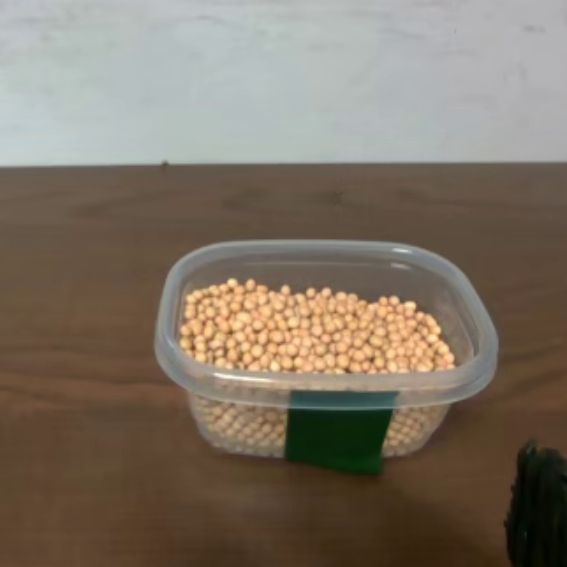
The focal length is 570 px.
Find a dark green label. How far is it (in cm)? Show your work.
Pixel: (337, 435)
Endpoints: (287, 430), (384, 433)
Size in pixels = sqrt((384 - 287)**2 + (433 - 430)**2) = 97 px
Physical size ~ 4.6 cm
Distance from the camera = focal length * physical size / size in pixels = 570 * 4.6 / 97 = 27.0 cm
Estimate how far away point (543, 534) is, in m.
0.088
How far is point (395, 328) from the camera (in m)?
0.309
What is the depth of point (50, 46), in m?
0.535
